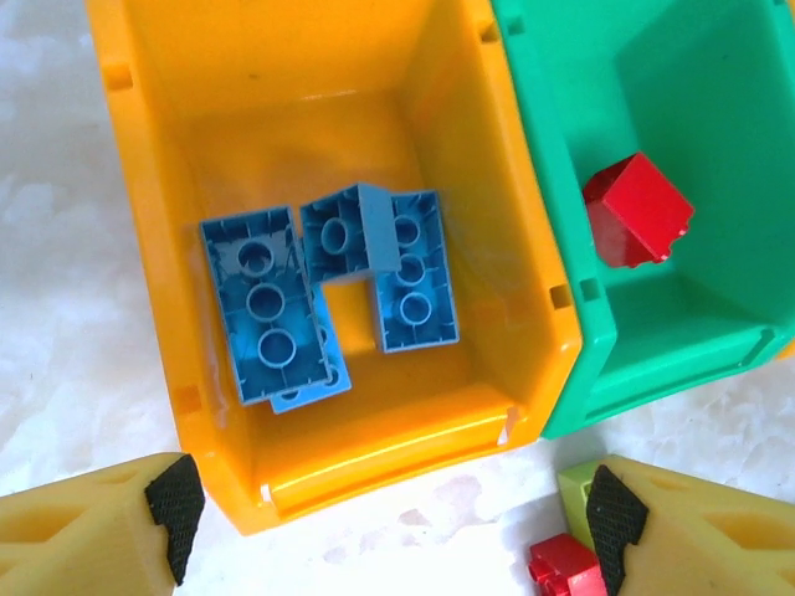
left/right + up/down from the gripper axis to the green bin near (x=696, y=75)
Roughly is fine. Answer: 13 cm right, then 7 cm up.
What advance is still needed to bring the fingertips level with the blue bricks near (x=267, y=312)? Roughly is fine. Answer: 8 cm.
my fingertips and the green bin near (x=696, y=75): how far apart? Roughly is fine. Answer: 23 cm.
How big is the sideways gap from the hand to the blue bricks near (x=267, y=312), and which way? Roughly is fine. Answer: 4 cm left.
